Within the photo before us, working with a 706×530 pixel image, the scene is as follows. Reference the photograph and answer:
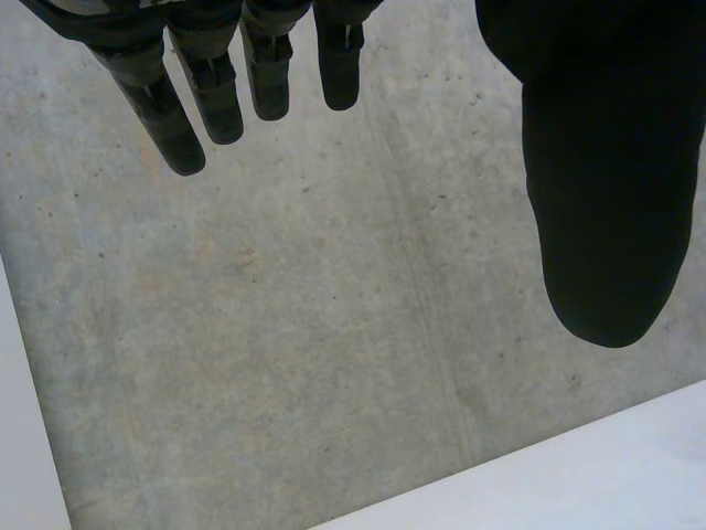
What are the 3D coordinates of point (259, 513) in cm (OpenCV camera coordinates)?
(-13.8, 36.0, 63.1)

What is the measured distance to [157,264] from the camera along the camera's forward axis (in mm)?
630

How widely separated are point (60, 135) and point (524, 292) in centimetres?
74.9

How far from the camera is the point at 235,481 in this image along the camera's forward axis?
2.061 feet

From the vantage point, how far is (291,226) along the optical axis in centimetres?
66.2

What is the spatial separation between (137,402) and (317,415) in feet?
0.85

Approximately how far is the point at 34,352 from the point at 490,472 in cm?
68.1

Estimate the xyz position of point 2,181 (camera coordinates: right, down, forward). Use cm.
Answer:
(-49.6, -12.3, 60.6)

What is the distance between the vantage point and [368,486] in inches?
25.84

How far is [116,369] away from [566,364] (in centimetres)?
70.0

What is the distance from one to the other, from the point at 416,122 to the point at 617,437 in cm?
58.0

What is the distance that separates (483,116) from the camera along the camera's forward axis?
719 millimetres

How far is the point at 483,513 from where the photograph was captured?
0.55 metres

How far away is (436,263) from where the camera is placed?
0.69 metres

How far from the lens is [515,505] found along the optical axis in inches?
21.80

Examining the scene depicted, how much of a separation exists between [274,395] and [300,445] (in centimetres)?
8.5

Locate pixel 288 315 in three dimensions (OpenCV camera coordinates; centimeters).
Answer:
(-9.9, 7.0, 65.3)

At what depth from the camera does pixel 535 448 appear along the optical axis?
2.231ft
